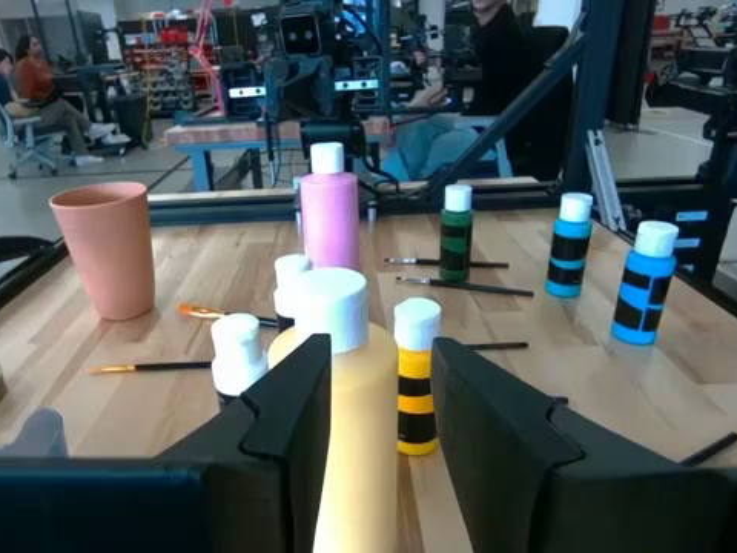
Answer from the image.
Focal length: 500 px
Which would a vertical shutter slit moving right-to-left across the frame expose first, the orange cup or the yellow bottle at [356, 516]? -> The yellow bottle
Someone faces the lens and wants the tall pink bottle at [329, 186]. Starting from the orange cup, which way should they reach, their left or right? -> Left
Judging sizes from this photo as if everything were the same distance away, would you underestimate or overestimate the size of the tall pink bottle at [329, 186] relative to the yellow bottle at [356, 516]? -> Underestimate
